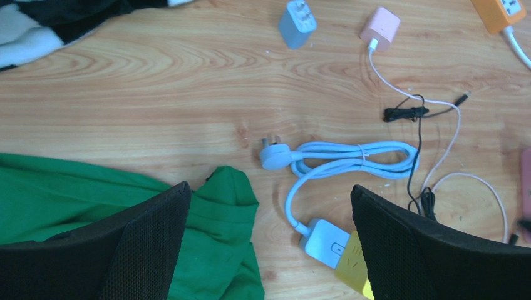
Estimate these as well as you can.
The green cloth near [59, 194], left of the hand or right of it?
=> Left.
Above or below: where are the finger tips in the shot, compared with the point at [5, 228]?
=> Above.
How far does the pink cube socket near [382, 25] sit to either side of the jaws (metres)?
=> Right by 0.149 metres.
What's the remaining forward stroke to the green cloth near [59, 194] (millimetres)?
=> ~52 millimetres.
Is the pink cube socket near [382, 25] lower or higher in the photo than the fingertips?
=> Higher.
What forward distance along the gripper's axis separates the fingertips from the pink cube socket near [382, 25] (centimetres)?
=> ~29.3 centimetres.
